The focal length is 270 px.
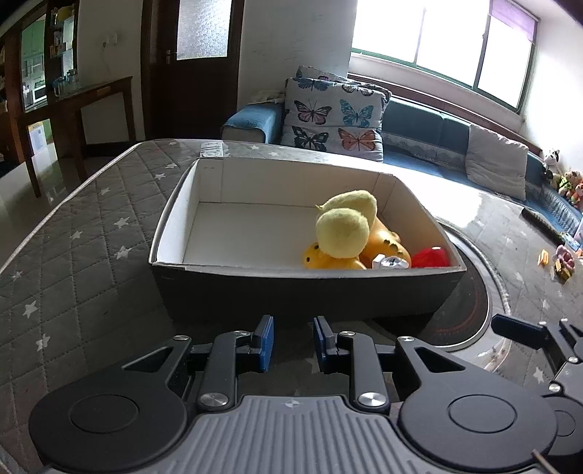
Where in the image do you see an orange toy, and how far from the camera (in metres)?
(386, 244), 0.256 metres

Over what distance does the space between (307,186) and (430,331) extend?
23.4 cm

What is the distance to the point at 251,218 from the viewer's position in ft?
1.11

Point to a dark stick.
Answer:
(539, 222)

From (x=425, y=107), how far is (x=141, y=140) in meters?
2.36

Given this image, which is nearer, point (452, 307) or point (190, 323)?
point (190, 323)

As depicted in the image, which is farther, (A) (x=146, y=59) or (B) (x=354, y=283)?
(A) (x=146, y=59)

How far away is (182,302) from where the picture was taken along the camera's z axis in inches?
7.95

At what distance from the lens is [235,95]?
5.642ft

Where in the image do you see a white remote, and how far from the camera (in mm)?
(211, 149), 487 mm

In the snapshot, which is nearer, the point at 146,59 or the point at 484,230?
the point at 484,230

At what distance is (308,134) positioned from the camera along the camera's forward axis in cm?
143.5

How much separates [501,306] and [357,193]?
10.10 inches

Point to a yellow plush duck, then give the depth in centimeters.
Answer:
(346, 222), 22.1 centimeters

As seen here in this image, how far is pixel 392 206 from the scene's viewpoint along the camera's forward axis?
0.36 meters

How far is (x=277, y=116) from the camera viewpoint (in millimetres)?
1374

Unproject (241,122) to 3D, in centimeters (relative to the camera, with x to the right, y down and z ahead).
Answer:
(-23.8, -61.2, 111.9)

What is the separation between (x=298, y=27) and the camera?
134.8 cm

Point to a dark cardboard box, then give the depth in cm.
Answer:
(291,291), 20.1 cm

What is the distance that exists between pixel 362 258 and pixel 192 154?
42.4cm

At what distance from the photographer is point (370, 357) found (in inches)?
3.32

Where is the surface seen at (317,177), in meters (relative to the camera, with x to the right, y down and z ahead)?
(0.031, -0.103, 0.343)
